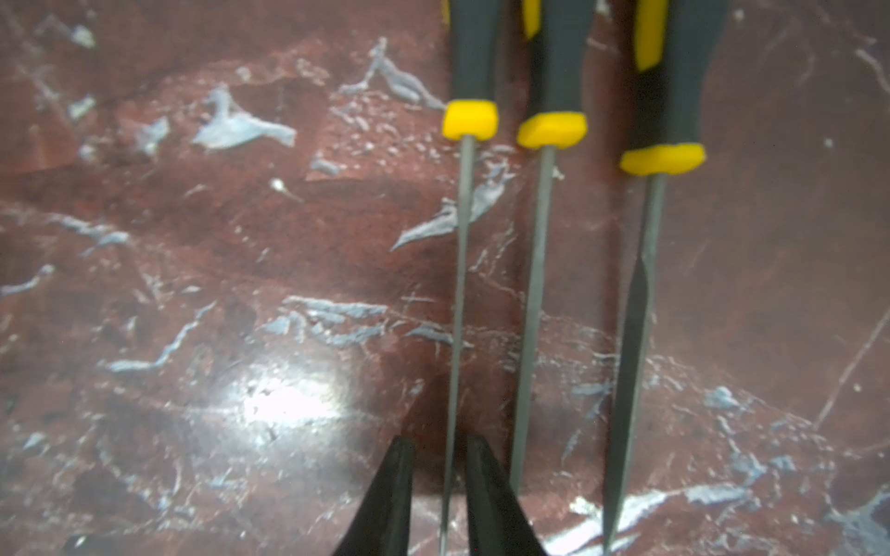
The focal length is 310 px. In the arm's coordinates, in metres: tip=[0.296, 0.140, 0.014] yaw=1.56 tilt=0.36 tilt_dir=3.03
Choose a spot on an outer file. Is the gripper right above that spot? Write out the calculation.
Outer file: at (461, 269)
Going straight down, the gripper lands at: (439, 445)
Offset right in the picture: about 0.005 m
Offset up in the picture: about 0.052 m
Picture right, in the arm's axes = (cos(yaw), sin(yaw)) = (cos(1.56), sin(1.56)) = (0.011, 1.000)
Picture up, in the arm's axes = (-sin(yaw), cos(yaw)) = (-1.000, 0.011)
Move = offset right * picture right + offset up * picture up = 0.005 * (0.011, 1.000) + 0.052 * (-1.000, 0.011) = (-0.052, 0.006) m
New position = tip + move = (0.296, 0.140) + (-0.052, 0.006) = (0.244, 0.146) m
Length of the move = sqrt((-0.052)^2 + 0.006^2) = 0.052 m
Lined up (within 0.02 m)? 0.052 >= 0.02, so no
